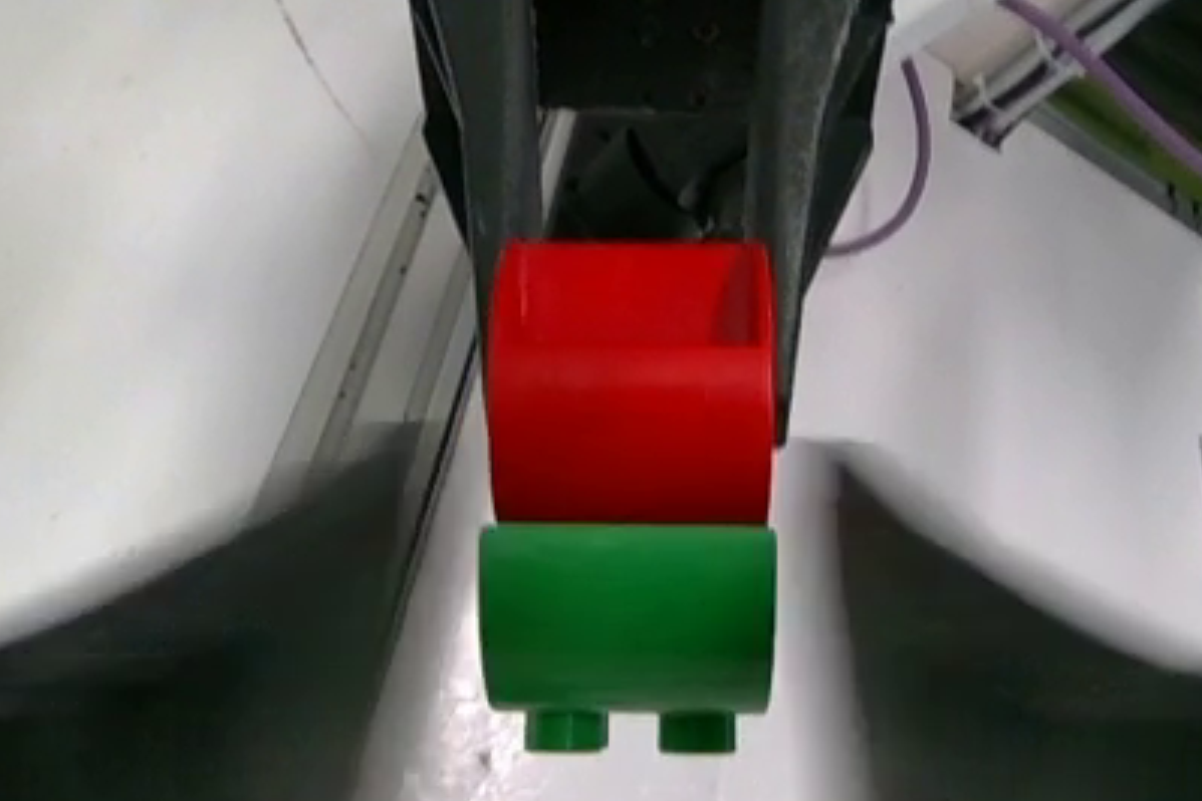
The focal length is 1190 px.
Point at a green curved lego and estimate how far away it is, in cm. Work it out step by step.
Pixel: (607, 618)
Endpoints: (480, 638), (772, 638)
Span in pixels = 772 - 480 = 292 px
Physical span ≈ 3.2 cm
Distance = focal length · physical span / span in pixels = 1190 · 3.2 / 292 = 13.0 cm
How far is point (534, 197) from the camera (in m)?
0.17
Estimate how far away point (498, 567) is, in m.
0.13
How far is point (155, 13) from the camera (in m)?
0.52
